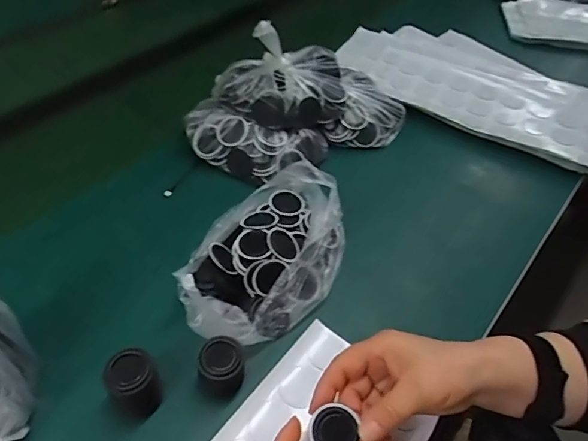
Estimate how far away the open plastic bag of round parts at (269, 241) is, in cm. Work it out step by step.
Edges: (186, 321), (337, 184)
Real size ≈ 20.1 cm
Size in the image = √((337 - 186)² + (321 - 184)²) = 204 px
Focal length ≈ 470 px
Distance from the camera = focal length × real size / size in the image = 470 × 20.1 / 204 = 46.3 cm
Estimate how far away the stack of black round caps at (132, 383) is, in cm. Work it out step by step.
Edges: (135, 347), (135, 418)
Real size ≈ 5.9 cm
Size in the image = 418 - 347 = 71 px
Distance from the camera = focal length × real size / size in the image = 470 × 5.9 / 71 = 39.1 cm
